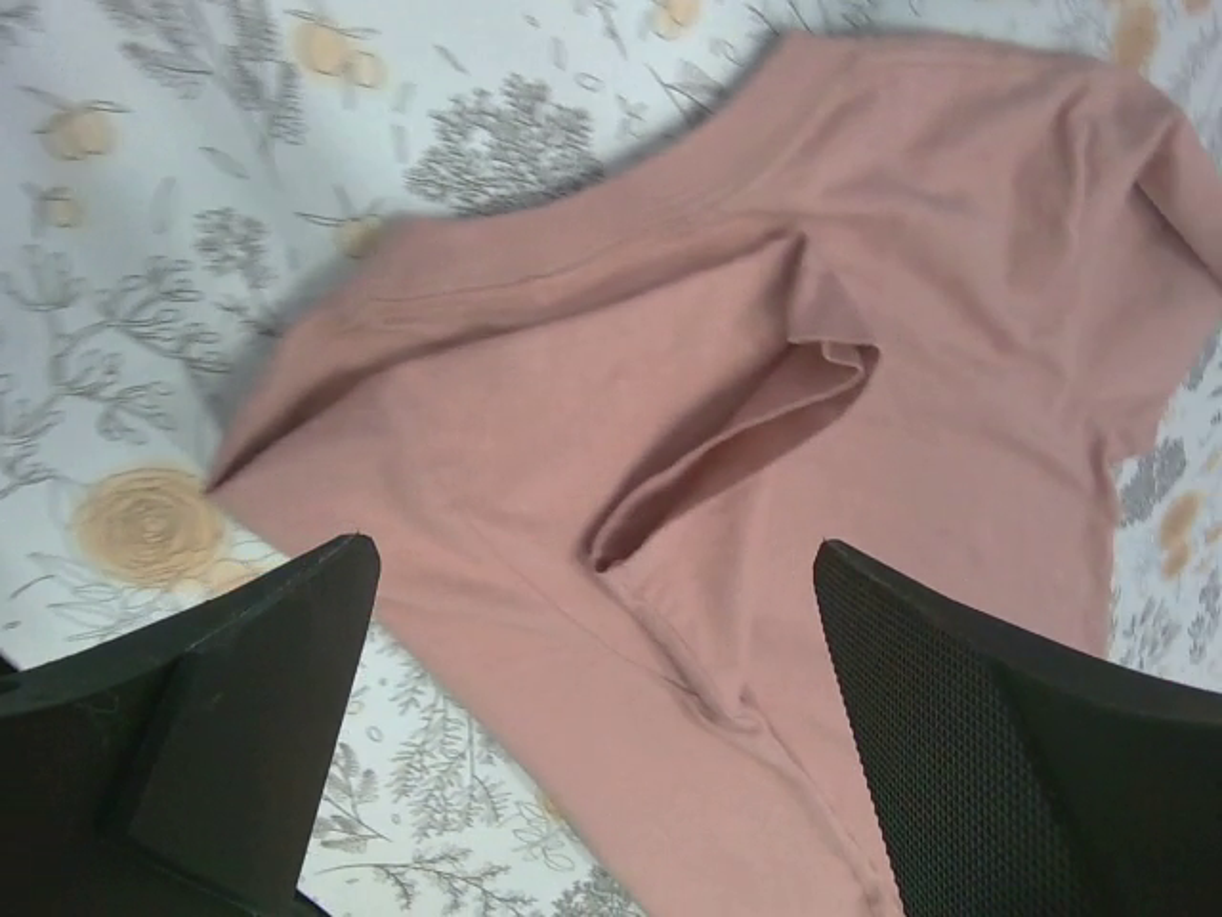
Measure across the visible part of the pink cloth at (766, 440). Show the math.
True span ≈ 37.3 cm
Opposite edges: (491, 729), (1119, 71)
Apparent span = √((1119 - 491)² + (729 - 71)²) = 910 px
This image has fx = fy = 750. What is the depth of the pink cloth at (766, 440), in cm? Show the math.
Distance from the camera = focal length × true span / apparent span = 750 × 37.3 / 910 = 30.7 cm
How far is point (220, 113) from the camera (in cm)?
18.7
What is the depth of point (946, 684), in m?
0.094
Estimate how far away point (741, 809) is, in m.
0.398
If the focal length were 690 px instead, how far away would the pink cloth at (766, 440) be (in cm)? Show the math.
Distance from the camera = focal length × true span / apparent span = 690 × 37.3 / 910 = 28.3 cm
